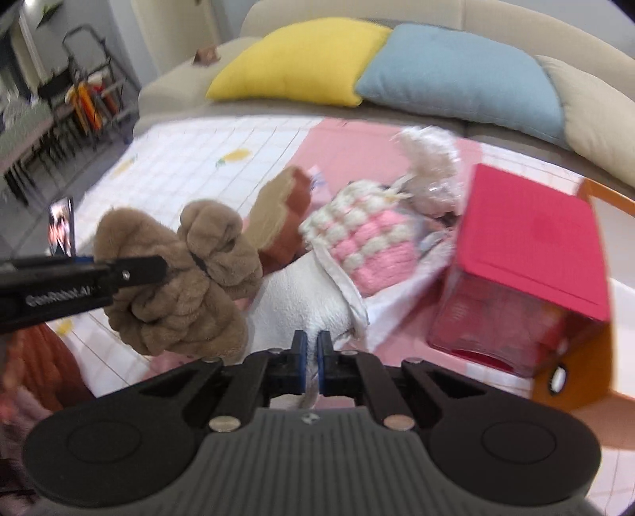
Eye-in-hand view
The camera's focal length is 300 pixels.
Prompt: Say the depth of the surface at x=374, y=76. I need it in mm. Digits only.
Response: 474

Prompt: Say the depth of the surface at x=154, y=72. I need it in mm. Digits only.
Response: 1824

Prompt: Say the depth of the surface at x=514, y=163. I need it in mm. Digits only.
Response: 376

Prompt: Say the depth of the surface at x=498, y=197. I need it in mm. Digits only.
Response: 183

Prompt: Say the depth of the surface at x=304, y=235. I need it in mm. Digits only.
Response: 275

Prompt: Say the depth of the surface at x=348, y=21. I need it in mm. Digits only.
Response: 628

